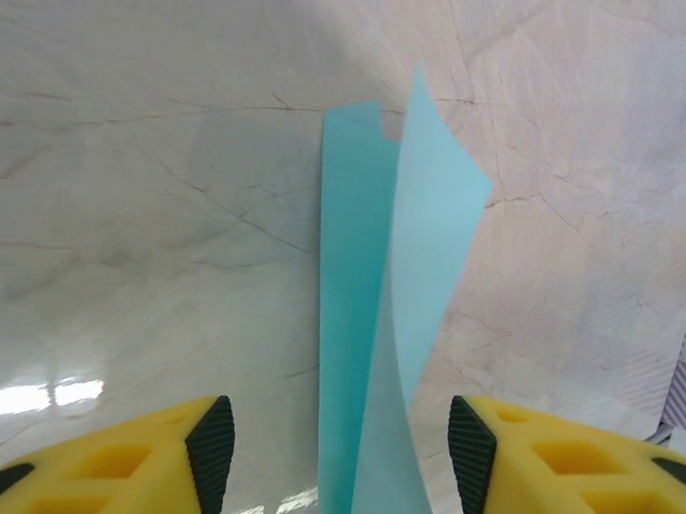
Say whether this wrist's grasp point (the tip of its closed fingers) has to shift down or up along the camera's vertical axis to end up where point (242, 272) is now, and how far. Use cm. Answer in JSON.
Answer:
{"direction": "up", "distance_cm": 3.0}

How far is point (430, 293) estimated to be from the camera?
0.659 ft

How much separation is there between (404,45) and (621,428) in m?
0.47

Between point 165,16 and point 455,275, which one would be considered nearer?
point 165,16

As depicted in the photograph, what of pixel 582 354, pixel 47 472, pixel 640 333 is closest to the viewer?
pixel 47 472

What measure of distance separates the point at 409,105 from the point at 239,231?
8.5 cm

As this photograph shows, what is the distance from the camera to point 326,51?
0.14 meters

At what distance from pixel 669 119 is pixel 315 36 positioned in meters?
0.33

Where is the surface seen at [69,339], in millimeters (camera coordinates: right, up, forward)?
(-75, -23, 117)

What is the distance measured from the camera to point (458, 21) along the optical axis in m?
0.18

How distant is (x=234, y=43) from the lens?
125 millimetres

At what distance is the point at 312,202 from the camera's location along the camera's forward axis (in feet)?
0.50

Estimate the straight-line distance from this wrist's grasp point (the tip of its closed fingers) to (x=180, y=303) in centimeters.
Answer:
6.8

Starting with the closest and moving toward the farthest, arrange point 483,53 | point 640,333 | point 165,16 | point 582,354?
point 165,16, point 483,53, point 582,354, point 640,333

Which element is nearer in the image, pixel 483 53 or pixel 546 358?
pixel 483 53

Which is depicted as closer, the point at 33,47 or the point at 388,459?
the point at 33,47

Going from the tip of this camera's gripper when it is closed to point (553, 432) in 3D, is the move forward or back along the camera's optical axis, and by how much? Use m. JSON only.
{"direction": "back", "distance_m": 0.022}

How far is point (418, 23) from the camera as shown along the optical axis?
164 mm

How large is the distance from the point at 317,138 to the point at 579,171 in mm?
199

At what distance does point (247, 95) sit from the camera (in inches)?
5.16

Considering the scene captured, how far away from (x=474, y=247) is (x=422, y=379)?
73 mm

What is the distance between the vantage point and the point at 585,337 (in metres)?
0.33

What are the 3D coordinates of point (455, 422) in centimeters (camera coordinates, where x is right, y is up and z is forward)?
(2.6, -3.6, 9.3)

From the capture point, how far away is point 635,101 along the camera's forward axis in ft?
0.95

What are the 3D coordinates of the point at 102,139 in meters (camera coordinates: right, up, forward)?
(-0.062, 0.032, 0.111)

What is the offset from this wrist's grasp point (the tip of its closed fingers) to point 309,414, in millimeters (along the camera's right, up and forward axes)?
(-12, -30, 82)

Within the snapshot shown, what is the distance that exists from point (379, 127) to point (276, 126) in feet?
0.15
